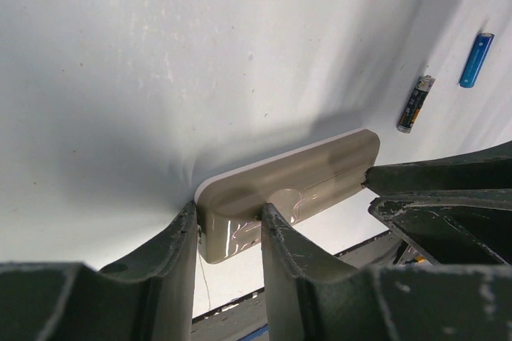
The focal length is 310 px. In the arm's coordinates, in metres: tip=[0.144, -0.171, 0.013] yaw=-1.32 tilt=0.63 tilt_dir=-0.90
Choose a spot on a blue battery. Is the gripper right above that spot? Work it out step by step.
Blue battery: pixel (484, 38)
Spot straight below the gripper: (231, 209)
Offset right in the image: about 0.244 m
Offset up in the image: about 0.046 m
Image right, in the arm's axes = (cos(yaw), sin(yaw)) = (cos(-1.32), sin(-1.32)) = (0.248, -0.969)
Image up, in the arm's axes = (-sin(yaw), cos(yaw)) = (0.969, 0.248)
Move = offset right * image right + offset up * image up = 0.244 * (0.248, -0.969) + 0.046 * (0.969, 0.248) = (0.105, -0.225) m
Goal = tip + move = (0.144, -0.171) + (0.105, -0.225) = (0.249, -0.396) m
Distance to move = sqrt(0.105^2 + (-0.225)^2) = 0.248 m
Lined up (within 0.02 m)? 0.248 >= 0.02, so no
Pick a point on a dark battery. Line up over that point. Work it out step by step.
Dark battery: pixel (426, 81)
Spot straight below the gripper: (231, 209)
Offset right in the image: about 0.172 m
Offset up in the image: about 0.027 m
Image right, in the arm's axes = (cos(yaw), sin(yaw)) = (cos(-1.32), sin(-1.32)) = (0.248, -0.969)
Image up, in the arm's axes = (-sin(yaw), cos(yaw)) = (0.969, 0.248)
Move = offset right * image right + offset up * image up = 0.172 * (0.248, -0.969) + 0.027 * (0.969, 0.248) = (0.069, -0.160) m
Goal = tip + move = (0.144, -0.171) + (0.069, -0.160) = (0.213, -0.331) m
Distance to move = sqrt(0.069^2 + (-0.160)^2) = 0.174 m
Already lined up (within 0.02 m)? 0.174 >= 0.02, so no
